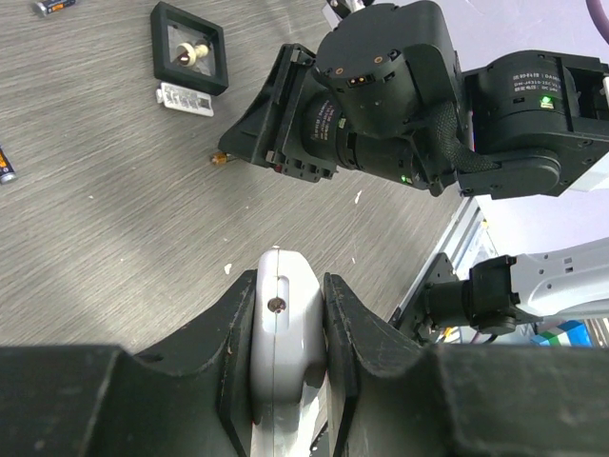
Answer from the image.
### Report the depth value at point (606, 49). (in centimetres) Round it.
59

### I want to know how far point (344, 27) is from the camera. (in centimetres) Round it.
24

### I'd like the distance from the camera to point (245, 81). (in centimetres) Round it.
45

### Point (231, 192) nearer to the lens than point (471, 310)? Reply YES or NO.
YES.

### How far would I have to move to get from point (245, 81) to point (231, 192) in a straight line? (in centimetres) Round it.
14

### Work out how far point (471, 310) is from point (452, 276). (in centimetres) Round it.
13

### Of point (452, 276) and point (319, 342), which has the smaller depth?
point (319, 342)

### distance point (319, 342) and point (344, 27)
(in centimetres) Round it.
19

